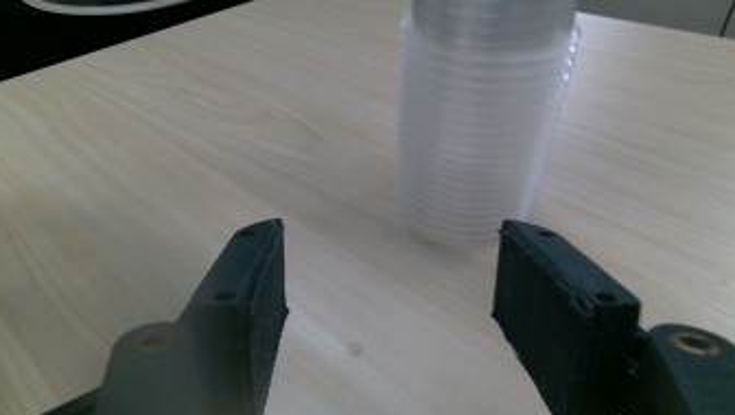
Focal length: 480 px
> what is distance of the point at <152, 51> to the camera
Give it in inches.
17.3 inches
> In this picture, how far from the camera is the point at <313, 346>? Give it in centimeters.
18.6 centimeters
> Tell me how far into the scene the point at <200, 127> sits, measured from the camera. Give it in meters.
0.325 meters
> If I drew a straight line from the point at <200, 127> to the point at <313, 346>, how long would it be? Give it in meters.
0.201 meters
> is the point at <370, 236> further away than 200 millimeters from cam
yes
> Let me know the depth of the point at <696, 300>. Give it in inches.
8.0 inches
